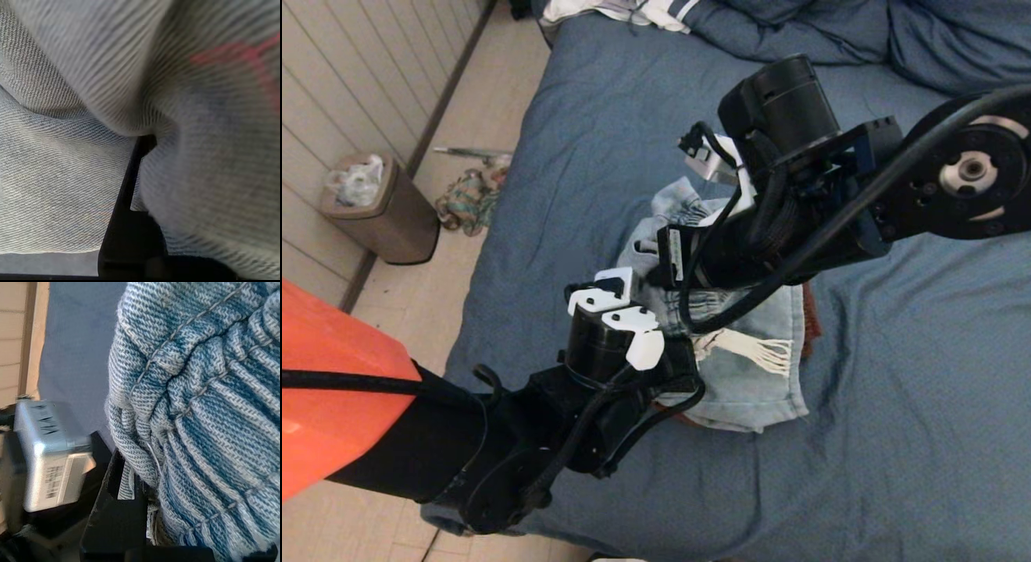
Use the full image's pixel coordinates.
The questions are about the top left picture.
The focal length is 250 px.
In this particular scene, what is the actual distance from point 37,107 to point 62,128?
0.049 feet

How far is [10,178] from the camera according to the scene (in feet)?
0.425

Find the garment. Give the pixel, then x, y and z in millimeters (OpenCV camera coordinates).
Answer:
(54, 186), at (-45, 25, 133)

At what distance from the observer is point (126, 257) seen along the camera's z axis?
0.072 m

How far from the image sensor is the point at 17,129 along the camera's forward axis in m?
0.126

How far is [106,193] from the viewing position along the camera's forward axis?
136 millimetres

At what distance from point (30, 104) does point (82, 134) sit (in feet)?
0.091

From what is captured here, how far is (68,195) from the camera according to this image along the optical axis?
134mm

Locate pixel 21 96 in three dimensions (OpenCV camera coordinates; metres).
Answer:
(-0.054, -0.020, 0.116)

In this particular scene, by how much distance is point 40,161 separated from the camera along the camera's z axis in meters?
0.131

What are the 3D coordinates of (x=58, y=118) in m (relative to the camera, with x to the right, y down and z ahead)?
(-0.040, -0.011, 0.125)

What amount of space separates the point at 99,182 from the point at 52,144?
3.1 centimetres

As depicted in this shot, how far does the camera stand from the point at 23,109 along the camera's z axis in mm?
125

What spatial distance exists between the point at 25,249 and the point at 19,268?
0.039 meters

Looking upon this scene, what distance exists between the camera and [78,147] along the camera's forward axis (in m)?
0.132
